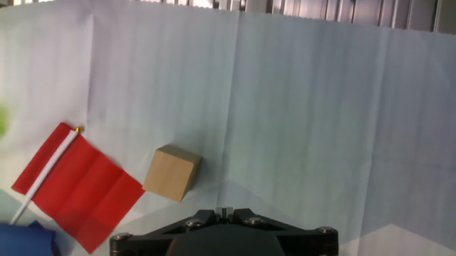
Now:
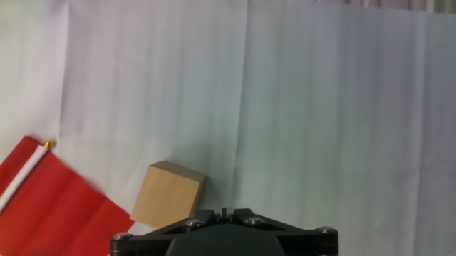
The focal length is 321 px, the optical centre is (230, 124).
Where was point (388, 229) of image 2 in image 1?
[345, 204]
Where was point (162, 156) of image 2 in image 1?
[166, 140]
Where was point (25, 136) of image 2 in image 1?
[60, 123]
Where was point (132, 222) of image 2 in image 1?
[143, 191]
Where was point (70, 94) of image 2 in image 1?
[95, 89]
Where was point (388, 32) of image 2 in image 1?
[355, 44]
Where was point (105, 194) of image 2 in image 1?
[122, 168]
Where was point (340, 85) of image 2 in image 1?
[312, 88]
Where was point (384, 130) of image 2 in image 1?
[346, 125]
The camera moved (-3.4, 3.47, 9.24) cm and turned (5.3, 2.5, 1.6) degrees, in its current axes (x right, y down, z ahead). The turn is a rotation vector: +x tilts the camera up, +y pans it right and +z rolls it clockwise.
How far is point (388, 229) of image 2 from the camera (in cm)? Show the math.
Same point in image 1: (345, 204)
Lens distortion: small
Without the rotation = (345, 204) rotated by (-5.3, -2.5, -1.6) degrees = (335, 232)
Shift in x = 335 - 388 = -53 px
Pixels from centre = 335 - 230 = 105 px
Depth = (focal length * move right - pixels from centre * move ahead) / shift = (321 * (-3.4) - 105 * 9.24) / (-53) = (-1091.4 - 970.2) / (-53) = -2061.6 / (-53) = 38.9 cm
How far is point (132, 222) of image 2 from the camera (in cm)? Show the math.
Same point in image 1: (143, 191)
Lens distortion: small
Without the rotation = (143, 191) rotated by (-5.3, -2.5, -1.6) degrees = (128, 227)
Shift in y = 227 - 222 = 5 px, too small to triangulate
Depth by eye ≈ 39.7 cm
